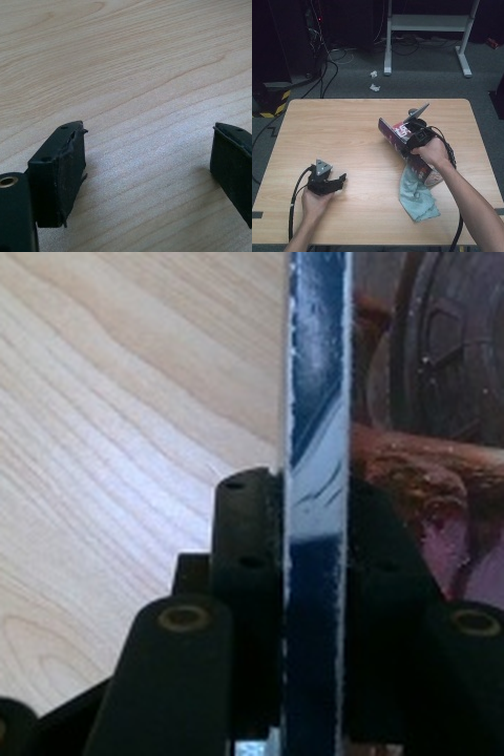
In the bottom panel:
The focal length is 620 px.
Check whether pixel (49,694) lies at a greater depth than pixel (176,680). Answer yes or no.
Yes.
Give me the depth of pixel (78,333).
0.217 m.
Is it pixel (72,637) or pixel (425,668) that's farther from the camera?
Pixel (72,637).
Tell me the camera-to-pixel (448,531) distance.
0.172 m.
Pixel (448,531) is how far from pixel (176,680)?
0.125 m.
